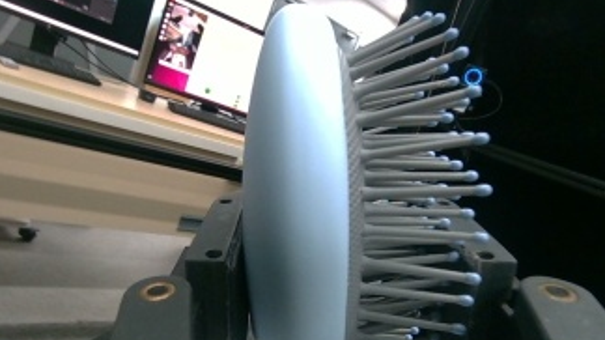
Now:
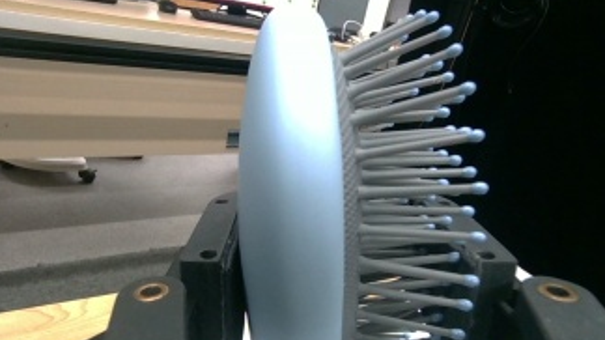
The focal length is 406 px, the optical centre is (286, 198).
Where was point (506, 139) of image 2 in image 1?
hidden
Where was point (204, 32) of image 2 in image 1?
[176, 127]
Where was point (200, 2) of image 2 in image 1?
[178, 96]
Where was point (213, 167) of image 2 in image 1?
[159, 243]
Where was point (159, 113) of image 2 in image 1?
[118, 189]
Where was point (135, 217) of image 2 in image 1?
[68, 284]
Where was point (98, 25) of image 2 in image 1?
[79, 105]
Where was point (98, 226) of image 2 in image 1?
[26, 289]
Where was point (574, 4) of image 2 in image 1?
[486, 160]
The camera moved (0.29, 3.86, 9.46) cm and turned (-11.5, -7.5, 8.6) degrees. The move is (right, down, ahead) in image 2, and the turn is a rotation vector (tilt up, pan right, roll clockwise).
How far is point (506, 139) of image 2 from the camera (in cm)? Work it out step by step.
In image 1: hidden, so can't triangulate
Depth ≈ 133.8 cm
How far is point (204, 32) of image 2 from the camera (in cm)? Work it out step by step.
In image 1: (176, 127)
Lens distortion: small
Corrected for the turn = (176, 127) rotated by (11.5, 7.5, -8.6) degrees = (211, 57)
Shift in y = 57 − 32 = 25 px
Pixels from centre = 57 − 198 = -141 px
Depth = (focal length × move down − pixels from centre × move ahead) ÷ shift = (406 × 3.86 − (-141) × 9.46) ÷ 25 = (1567.16 − (-1333.86)) ÷ 25 = 2901.02 ÷ 25 = 116.0 cm
